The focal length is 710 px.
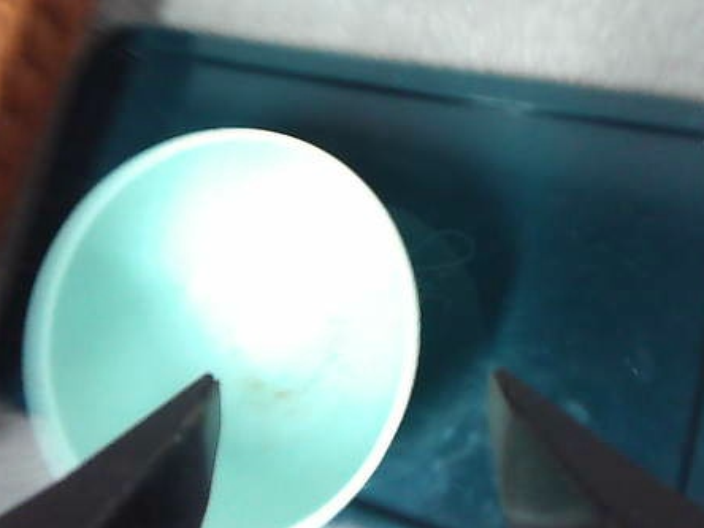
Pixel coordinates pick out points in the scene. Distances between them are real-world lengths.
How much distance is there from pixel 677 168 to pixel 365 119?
0.107 meters

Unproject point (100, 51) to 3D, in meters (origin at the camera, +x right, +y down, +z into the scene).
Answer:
(-0.106, -0.090, 0.299)

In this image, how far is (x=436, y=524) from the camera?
0.236m

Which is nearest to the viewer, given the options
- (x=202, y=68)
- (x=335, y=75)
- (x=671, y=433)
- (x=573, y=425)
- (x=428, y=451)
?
(x=573, y=425)

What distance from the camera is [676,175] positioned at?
0.229 metres

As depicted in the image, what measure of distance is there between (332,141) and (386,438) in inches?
4.75

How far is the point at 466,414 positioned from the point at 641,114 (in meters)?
0.113

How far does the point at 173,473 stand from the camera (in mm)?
99

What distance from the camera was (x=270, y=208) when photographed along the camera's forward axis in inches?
9.76

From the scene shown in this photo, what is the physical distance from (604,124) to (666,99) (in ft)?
0.065

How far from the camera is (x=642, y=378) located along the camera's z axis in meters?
0.224

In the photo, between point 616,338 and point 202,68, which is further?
point 202,68

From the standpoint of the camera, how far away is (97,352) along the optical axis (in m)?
0.236

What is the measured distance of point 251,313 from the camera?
26.4 cm

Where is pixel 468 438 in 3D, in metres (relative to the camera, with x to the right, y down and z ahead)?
(0.038, 0.057, 0.238)

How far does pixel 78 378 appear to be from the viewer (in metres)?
0.229

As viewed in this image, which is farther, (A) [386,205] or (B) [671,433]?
(A) [386,205]

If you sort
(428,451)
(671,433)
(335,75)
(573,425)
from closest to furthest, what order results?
(573,425) → (671,433) → (428,451) → (335,75)

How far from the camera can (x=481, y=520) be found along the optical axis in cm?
23.3

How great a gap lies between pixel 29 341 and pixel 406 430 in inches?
6.18

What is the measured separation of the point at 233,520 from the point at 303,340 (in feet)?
0.228

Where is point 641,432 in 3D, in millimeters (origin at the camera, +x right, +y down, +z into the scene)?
(88, 51, 223)

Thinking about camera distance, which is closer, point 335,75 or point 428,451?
point 428,451
